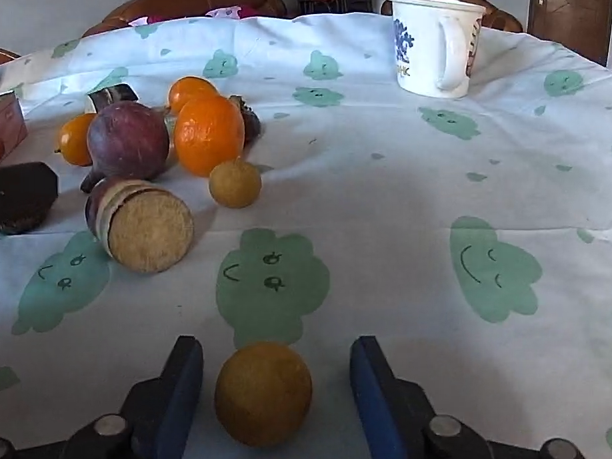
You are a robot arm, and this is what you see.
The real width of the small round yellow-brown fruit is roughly 2.6cm.
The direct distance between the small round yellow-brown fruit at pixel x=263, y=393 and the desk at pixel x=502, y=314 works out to 9.9cm.
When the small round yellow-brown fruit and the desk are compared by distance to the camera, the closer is the small round yellow-brown fruit.
